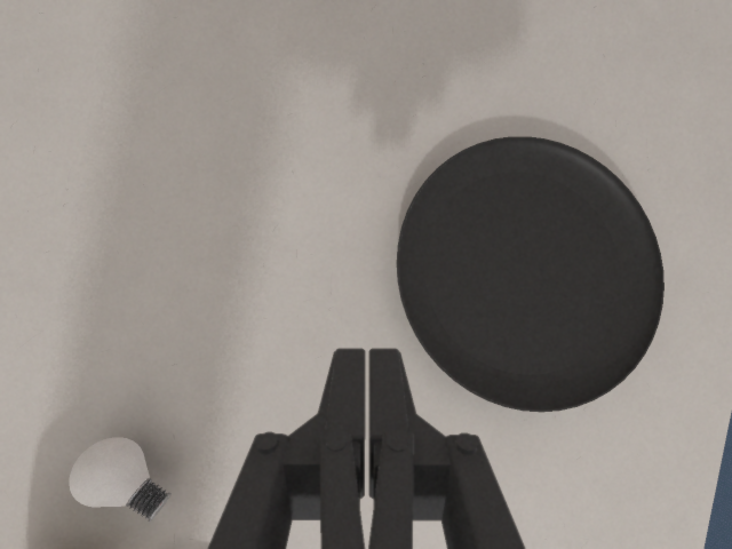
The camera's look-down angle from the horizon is 81 degrees.
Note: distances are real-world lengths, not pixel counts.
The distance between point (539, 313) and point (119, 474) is 238 mm.
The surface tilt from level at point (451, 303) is 0 degrees.
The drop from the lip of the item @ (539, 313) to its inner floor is 11 mm.
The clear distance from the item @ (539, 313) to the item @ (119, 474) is 148 mm.
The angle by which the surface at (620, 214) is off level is 23 degrees.
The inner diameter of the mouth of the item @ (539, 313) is 162 mm.
